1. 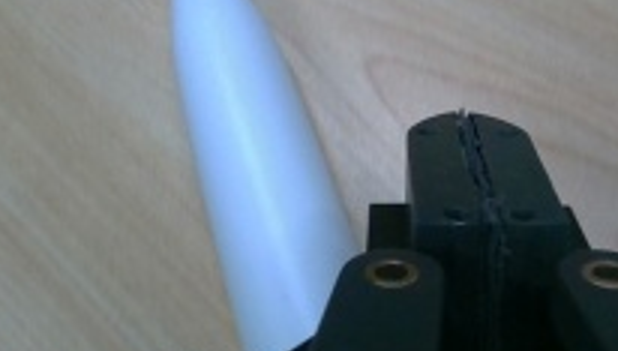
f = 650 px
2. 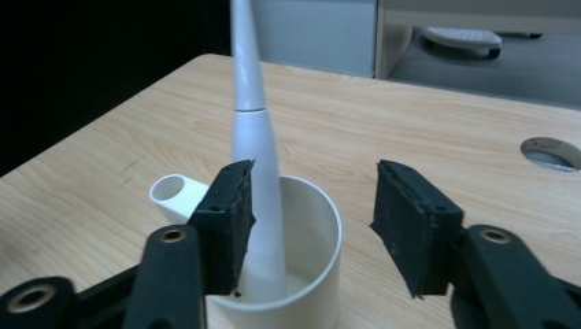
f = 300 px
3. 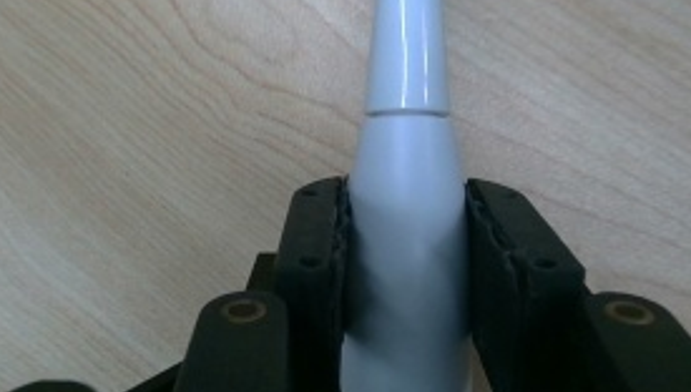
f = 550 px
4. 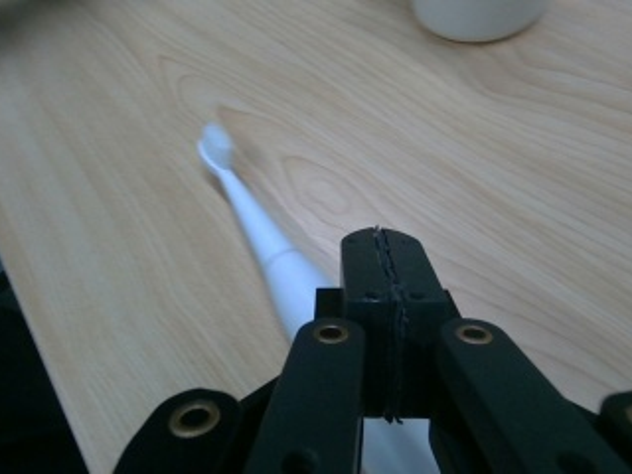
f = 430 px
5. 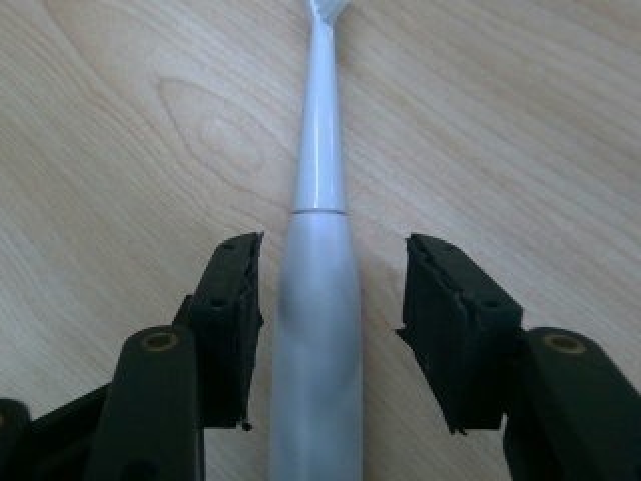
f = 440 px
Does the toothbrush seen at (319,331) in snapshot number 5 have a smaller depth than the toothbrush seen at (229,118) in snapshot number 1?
Yes

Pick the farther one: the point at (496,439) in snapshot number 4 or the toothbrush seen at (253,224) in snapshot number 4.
toothbrush seen at (253,224) in snapshot number 4

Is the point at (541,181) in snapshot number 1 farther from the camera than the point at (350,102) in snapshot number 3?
No

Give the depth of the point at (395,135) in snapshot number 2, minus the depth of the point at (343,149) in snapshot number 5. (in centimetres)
19.1

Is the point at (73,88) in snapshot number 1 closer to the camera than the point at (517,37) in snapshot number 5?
No

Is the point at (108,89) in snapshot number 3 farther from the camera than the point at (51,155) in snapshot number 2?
No

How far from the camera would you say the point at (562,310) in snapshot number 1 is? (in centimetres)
6.7

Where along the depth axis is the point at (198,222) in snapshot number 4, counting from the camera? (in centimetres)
19.7

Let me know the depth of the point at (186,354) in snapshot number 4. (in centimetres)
16.5

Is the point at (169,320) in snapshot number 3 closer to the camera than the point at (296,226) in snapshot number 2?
Yes

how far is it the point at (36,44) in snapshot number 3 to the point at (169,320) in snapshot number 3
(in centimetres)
7.4

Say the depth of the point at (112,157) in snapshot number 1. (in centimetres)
15.8

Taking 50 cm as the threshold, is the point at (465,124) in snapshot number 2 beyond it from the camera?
No

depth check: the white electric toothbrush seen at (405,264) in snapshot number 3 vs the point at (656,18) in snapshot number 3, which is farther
point at (656,18) in snapshot number 3

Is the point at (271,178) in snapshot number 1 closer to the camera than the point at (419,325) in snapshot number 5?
No

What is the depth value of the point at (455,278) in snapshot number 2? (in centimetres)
6.9

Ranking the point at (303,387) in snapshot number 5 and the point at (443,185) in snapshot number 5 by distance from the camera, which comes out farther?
point at (443,185) in snapshot number 5

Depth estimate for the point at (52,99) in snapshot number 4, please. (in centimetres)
27.3

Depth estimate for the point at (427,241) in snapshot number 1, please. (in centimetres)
8.0

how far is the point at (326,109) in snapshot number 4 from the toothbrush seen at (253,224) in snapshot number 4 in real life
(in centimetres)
7.3

